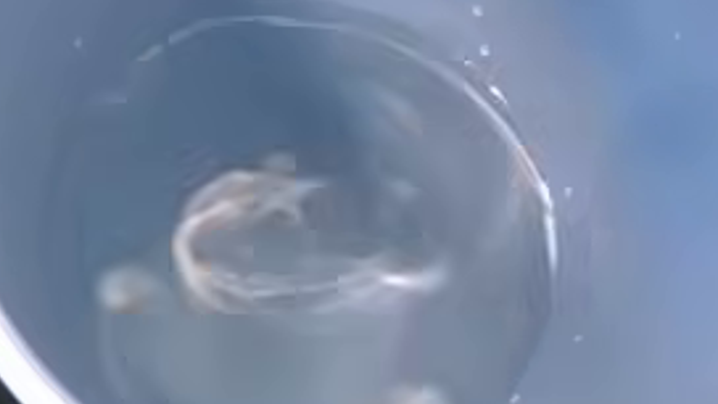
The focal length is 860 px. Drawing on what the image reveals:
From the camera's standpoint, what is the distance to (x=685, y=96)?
105 mm

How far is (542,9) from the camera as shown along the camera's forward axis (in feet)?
0.393

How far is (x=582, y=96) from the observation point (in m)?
0.122

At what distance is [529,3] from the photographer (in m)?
0.121

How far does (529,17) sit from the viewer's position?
12.2cm

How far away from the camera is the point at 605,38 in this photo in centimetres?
11.5

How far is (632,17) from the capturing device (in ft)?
0.359

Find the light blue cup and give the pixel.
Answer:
(386, 120)

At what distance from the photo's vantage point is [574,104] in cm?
12.3
